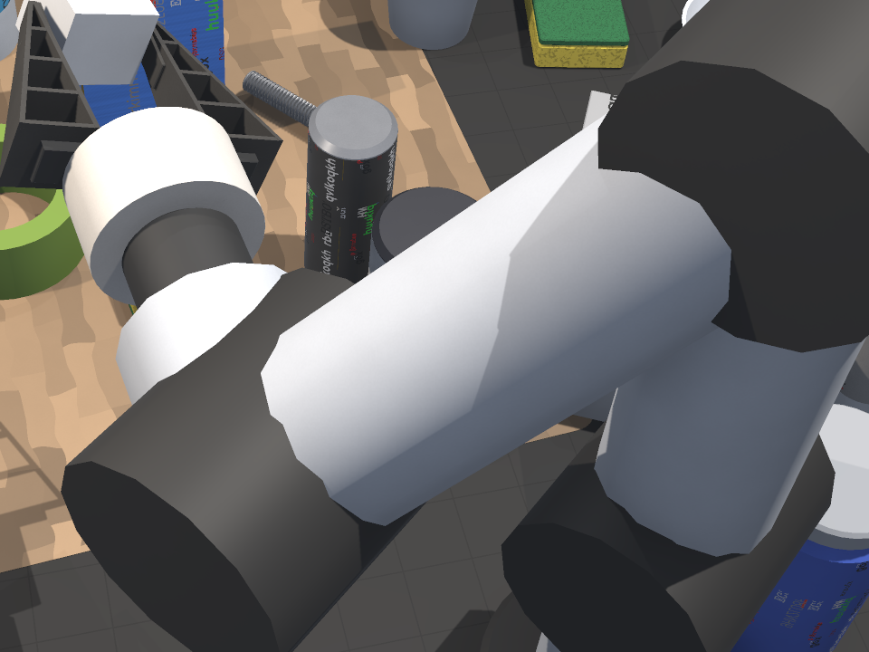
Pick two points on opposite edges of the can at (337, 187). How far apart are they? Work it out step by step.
True size ≈ 5.1 cm
Opposite edges: (306, 185), (391, 192)
Size in pixels = √((391 - 306)² + (192 - 185)²) = 85 px
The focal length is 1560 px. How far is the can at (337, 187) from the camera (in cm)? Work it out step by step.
Distance = focal length · true size / size in pixels = 1560 · 5.1 / 85 = 93.6 cm
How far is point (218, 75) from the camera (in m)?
1.03
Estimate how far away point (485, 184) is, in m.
1.08
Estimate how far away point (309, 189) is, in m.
0.95
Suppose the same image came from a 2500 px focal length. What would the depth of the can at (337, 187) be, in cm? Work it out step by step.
Distance = focal length · true size / size in pixels = 2500 · 5.1 / 85 = 150.0 cm
